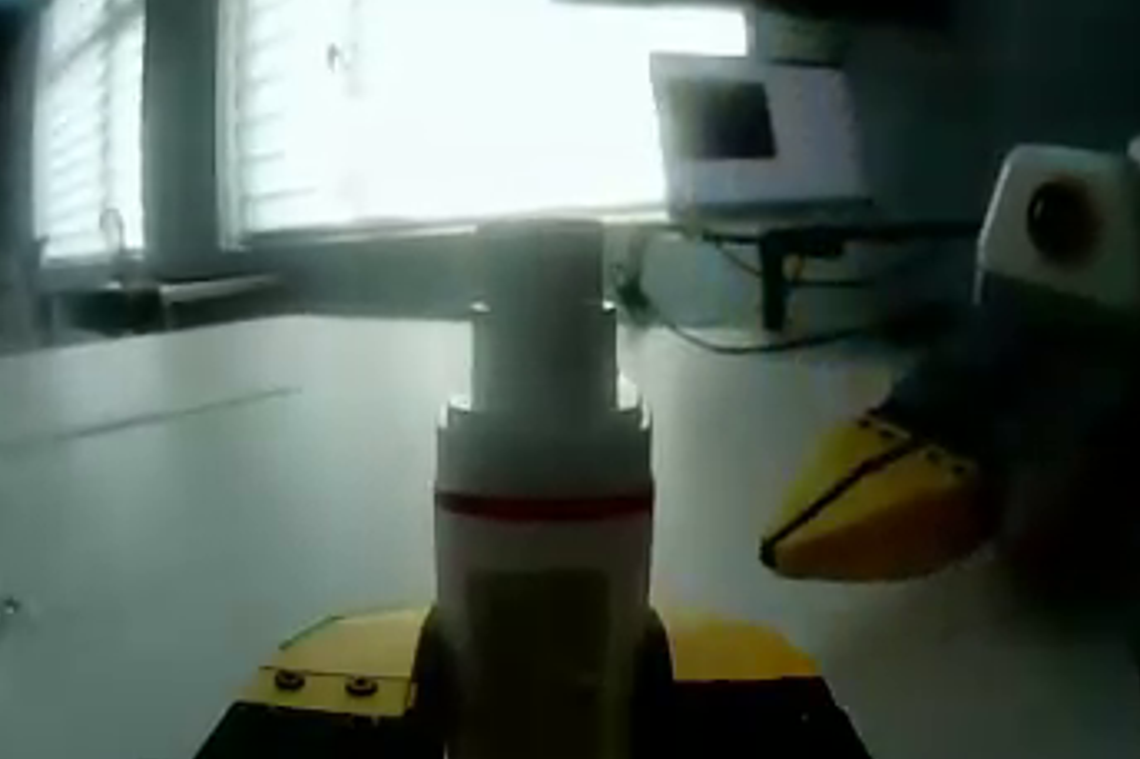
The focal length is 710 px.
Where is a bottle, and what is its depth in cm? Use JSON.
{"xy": [545, 449], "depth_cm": 8.4}
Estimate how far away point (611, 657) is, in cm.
8.6
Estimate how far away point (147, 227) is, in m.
2.546
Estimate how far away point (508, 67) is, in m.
1.552
